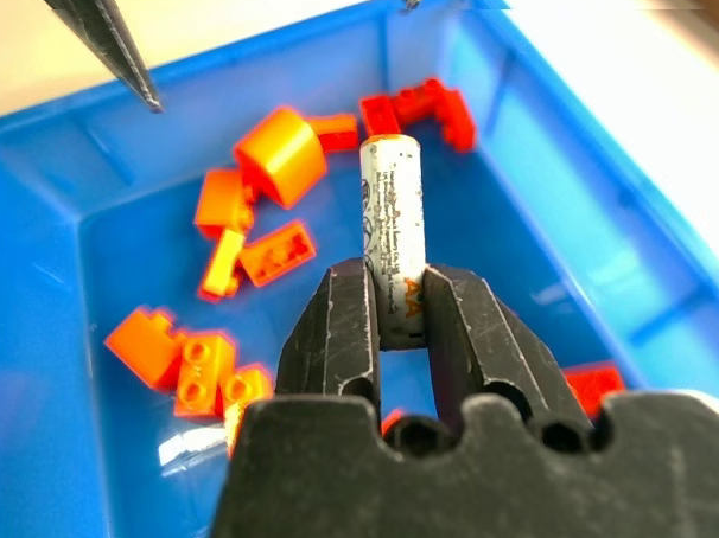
Is the point at 650,249 nearer the camera than the point at 514,166 is?
A. No B. Yes
B

Along the viewing direction, how far away is the point at 643,194?
A. 88.3 cm B. 15.0 cm C. 27.1 cm D. 49.0 cm
B

For this image, determine the depth of the battery at 388,251.
A. 10.0 cm B. 6.8 cm C. 14.6 cm D. 4.6 cm
A

